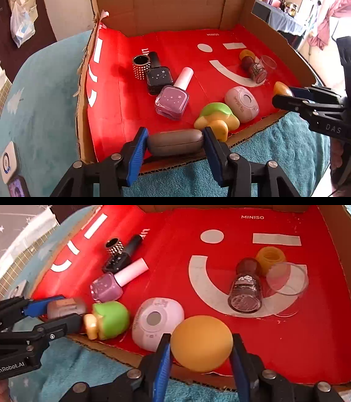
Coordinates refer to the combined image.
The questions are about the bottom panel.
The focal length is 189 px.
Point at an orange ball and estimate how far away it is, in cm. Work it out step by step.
Position in the image: (201, 349)
Edges: (170, 344), (233, 344)
Size in the image = 233 - 170 = 63 px
Real size ≈ 3.6 cm
Depth = focal length · real size / size in the image = 189 · 3.6 / 63 = 10.8 cm
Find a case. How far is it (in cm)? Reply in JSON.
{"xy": [66, 307], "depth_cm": 16.0}
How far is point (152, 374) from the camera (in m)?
0.076
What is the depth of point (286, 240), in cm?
22.3
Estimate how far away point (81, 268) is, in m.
0.241
